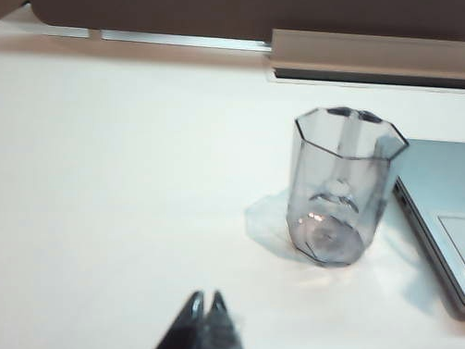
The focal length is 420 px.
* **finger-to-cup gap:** 20.6 centimeters
